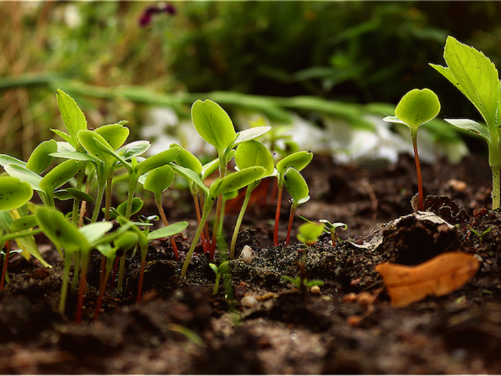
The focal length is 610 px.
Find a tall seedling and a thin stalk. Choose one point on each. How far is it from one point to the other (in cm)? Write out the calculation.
Tall seedling: pixel (220, 140), depth ≈ 22.0 cm
Thin stalk: pixel (417, 170), depth ≈ 23.2 cm
Gap in the image plane ≈ 7.5 cm
Depth gap = 23.2 - 22.0 = 1.2 cm
Total distance = √(gap in the image plane² + depth gap²) = √(7.5² + 1.2²) = 7.6 cm
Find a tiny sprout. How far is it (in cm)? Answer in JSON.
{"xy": [413, 119], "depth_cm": 22.0}
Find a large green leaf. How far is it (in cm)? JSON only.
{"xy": [472, 77], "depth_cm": 21.9}
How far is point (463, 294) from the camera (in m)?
0.198
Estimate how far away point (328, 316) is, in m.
0.189
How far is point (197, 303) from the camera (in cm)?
18.5
